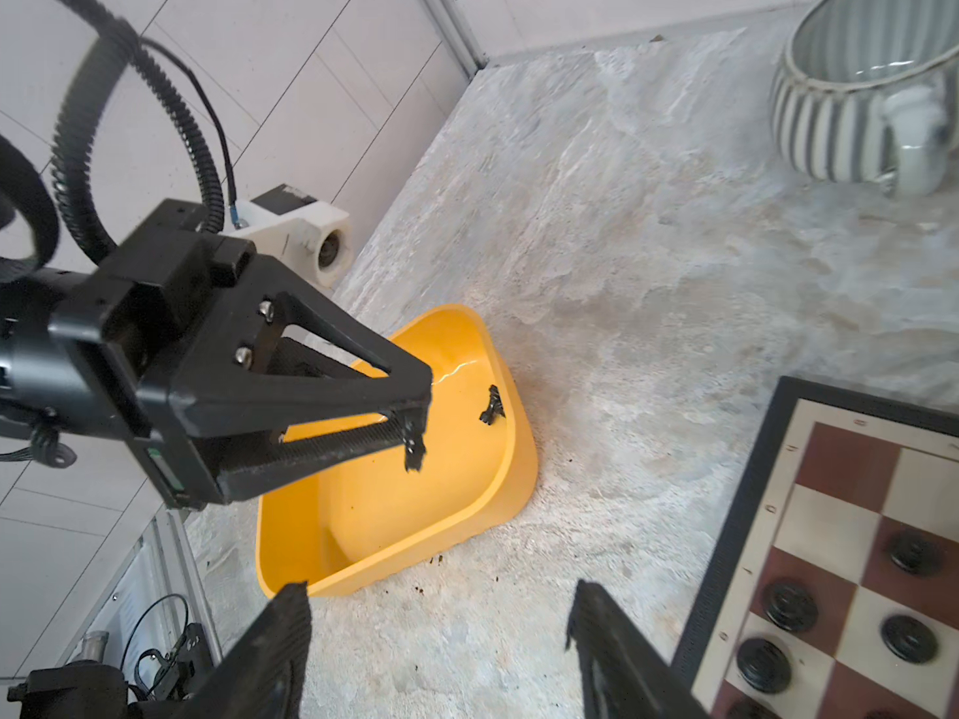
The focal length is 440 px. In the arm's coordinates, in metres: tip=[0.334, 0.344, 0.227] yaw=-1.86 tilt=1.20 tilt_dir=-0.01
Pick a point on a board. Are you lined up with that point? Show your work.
Board: pixel (868, 475)
Going straight down, the gripper lands at: (662, 666)
Gap right in the image: about 0.115 m
Gap up in the image: about 0.063 m
Image right, in the arm's axes = (cos(yaw), sin(yaw)) = (cos(-1.86), sin(-1.86)) = (-0.285, -0.958)
Image up, in the arm's axes = (-sin(yaw), cos(yaw)) = (0.958, -0.285)
Move = gap right * image right + gap up * image up = 0.115 * (-0.285, -0.958) + 0.063 * (0.958, -0.285) = (0.028, -0.128) m
Target = tip + move = (0.334, 0.344) + (0.028, -0.128) = (0.362, 0.216) m
Distance to move = sqrt(0.028^2 + (-0.128)^2) = 0.131 m
Lined up (within 0.02 m)? 0.131 >= 0.02, so no
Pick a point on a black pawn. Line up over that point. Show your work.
Black pawn: pixel (763, 665)
Going straight down, the gripper lands at: (662, 666)
Gap right in the image: about 0.047 m
Gap up in the image: about -0.003 m
Image right, in the arm's axes = (cos(yaw), sin(yaw)) = (cos(-1.86), sin(-1.86)) = (-0.285, -0.958)
Image up, in the arm's axes = (-sin(yaw), cos(yaw)) = (0.958, -0.285)
Move = gap right * image right + gap up * image up = 0.047 * (-0.285, -0.958) + (-0.003) * (0.958, -0.285) = (-0.016, -0.044) m
Target = tip + move = (0.334, 0.344) + (-0.016, -0.044) = (0.318, 0.300) m
Distance to move = sqrt((-0.016)^2 + (-0.044)^2) = 0.047 m
Lined up to begin with (within 0.02 m)? 0.047 >= 0.02, so no
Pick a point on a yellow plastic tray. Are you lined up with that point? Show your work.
Yellow plastic tray: pixel (363, 518)
Going straight down, the gripper lands at: (662, 666)
Gap right in the image: about -0.217 m
Gap up in the image: about 0.112 m
Image right, in the arm's axes = (cos(yaw), sin(yaw)) = (cos(-1.86), sin(-1.86)) = (-0.285, -0.958)
Image up, in the arm's axes = (-sin(yaw), cos(yaw)) = (0.958, -0.285)
Move = gap right * image right + gap up * image up = -0.217 * (-0.285, -0.958) + 0.112 * (0.958, -0.285) = (0.169, 0.176) m
Target = tip + move = (0.334, 0.344) + (0.169, 0.176) = (0.503, 0.520) m
Distance to move = sqrt(0.169^2 + 0.176^2) = 0.244 m
Lined up (within 0.02 m)? 0.244 >= 0.02, so no
